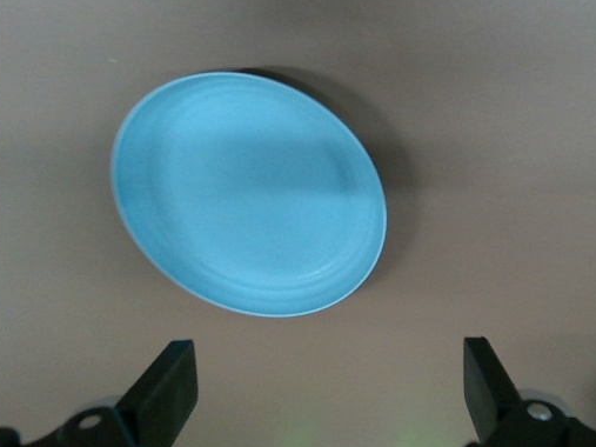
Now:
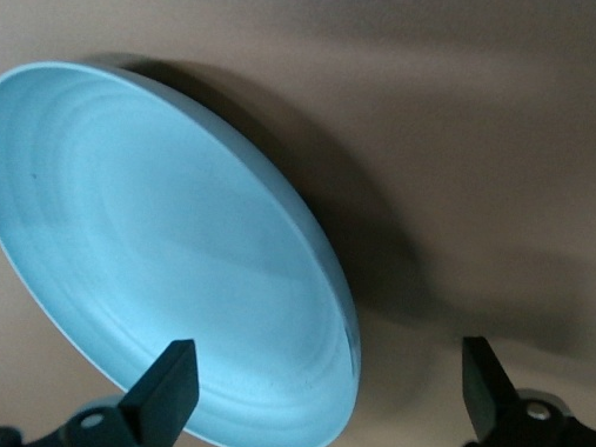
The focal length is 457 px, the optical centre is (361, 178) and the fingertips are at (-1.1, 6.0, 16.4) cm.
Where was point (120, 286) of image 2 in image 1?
[197, 230]
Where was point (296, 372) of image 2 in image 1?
[328, 253]
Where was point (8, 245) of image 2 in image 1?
[127, 215]
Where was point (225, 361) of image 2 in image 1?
[276, 263]
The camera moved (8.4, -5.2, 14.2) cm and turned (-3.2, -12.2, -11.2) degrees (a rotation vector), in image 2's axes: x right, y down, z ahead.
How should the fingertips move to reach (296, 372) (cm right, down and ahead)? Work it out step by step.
In image 1: (328, 253)
Lens distortion: small
Without the rotation = (328, 253) rotated by (3.2, 12.2, 11.2) degrees = (414, 229)
Parallax in y = 229 - 372 = -143 px
Pixels from centre = 229 - 178 = 51 px
Depth = (focal length * move down - pixels from centre * move ahead) / parallax = (457 * (-5.2) - 51 * 14.2) / (-143) = (-2376.4 - 724.2) / (-143) = -3100.6 / (-143) = 21.7 cm
Right of the camera = (x - centre x) * depth / focal length = (296 - 361) * 21.7 / 457 = -3.1 cm
Down from the camera = (y - centre y) * depth / focal length = (372 - 178) * 21.7 / 457 = 9.2 cm
From the fingertips = (right, down, depth) - fingertips = (-3.1, 9.2, 21.7) - (-1.1, 6.0, 16.4) = (-2.0, 3.2, 5.3) cm
If I closed now, would that point be between the fingertips? no
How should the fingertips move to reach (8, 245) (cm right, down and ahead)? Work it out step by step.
In image 1: (127, 215)
Lens distortion: small
Without the rotation = (127, 215) rotated by (3.2, 12.2, 11.2) degrees = (239, 154)
Parallax in x = 239 - 8 = 231 px
Pixels from centre = 239 - 361 = -122 px
Depth = (focal length * move right - pixels from centre * move ahead) / parallax = (457 * 8.4 - (-122) * 14.2) / 231 = (3838.8 - (-1732.4)) / 231 = 5571.2 / 231 = 24.1 cm
Right of the camera: about -18.9 cm
Down from the camera: about 3.6 cm
From the fingertips = (right, down, depth) - fingertips = (-18.9, 3.6, 24.1) - (-1.1, 6.0, 16.4) = (-17.8, -2.4, 7.7) cm
If I closed now, would that point be between the fingertips? no
